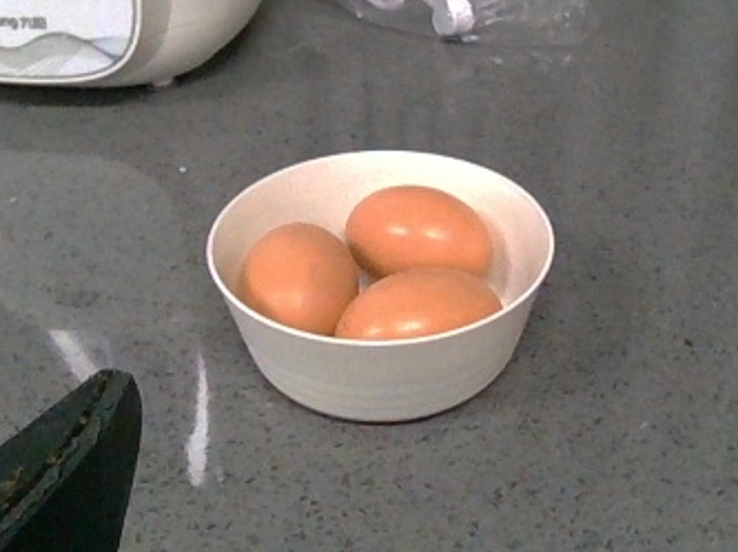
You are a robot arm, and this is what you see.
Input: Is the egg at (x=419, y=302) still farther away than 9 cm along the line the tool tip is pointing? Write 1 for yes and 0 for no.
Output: 1
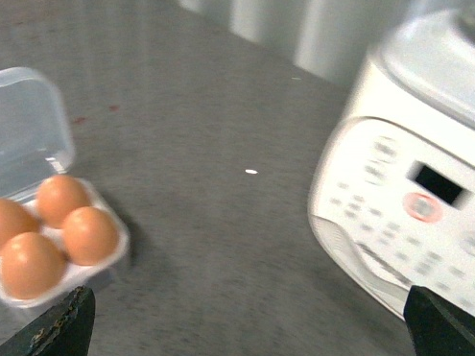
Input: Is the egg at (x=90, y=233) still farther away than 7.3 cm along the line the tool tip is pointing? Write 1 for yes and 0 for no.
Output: 1
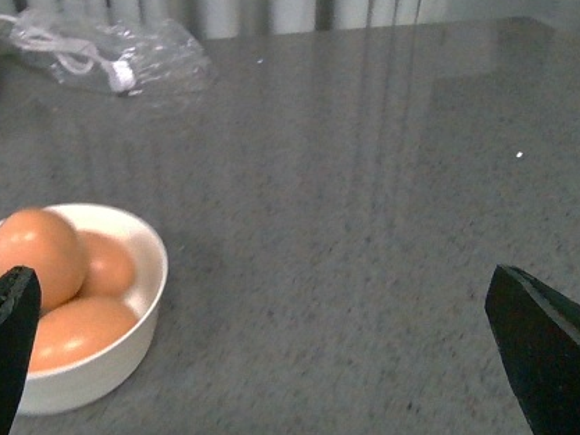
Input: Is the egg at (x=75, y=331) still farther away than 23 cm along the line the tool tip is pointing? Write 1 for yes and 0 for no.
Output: 0
